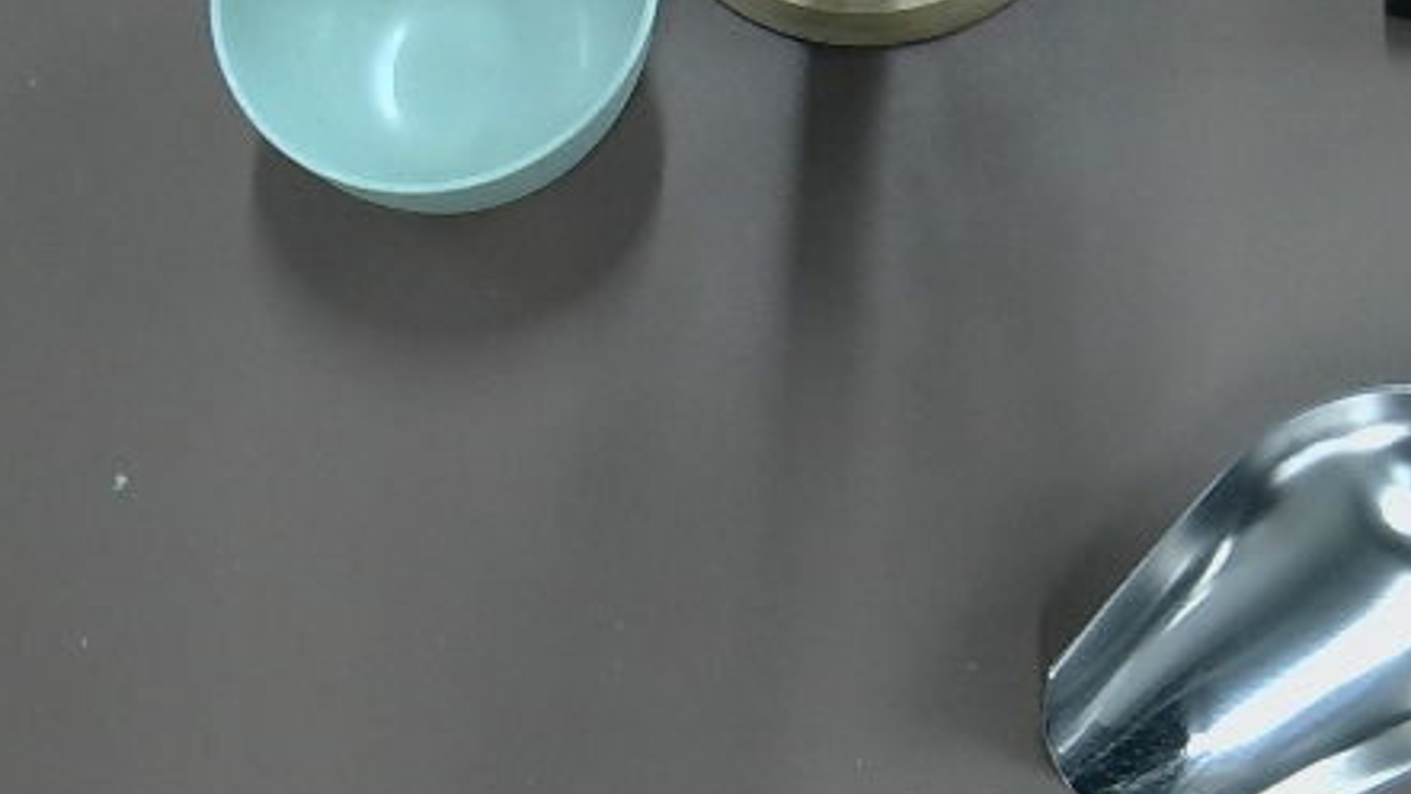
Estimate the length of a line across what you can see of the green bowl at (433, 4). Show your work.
Actual size ≈ 13.0 cm
Edges: (212, 24), (651, 24)
Size in pixels = 651 - 212 = 439 px
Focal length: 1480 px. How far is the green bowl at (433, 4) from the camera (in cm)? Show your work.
Distance from the camera = focal length * actual size / size in pixels = 1480 * 13.0 / 439 = 43.8 cm
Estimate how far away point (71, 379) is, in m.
0.488
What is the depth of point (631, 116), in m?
0.479
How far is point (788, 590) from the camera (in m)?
0.448
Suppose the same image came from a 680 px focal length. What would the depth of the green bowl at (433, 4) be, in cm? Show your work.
Distance from the camera = focal length * actual size / size in pixels = 680 * 13.0 / 439 = 20.1 cm
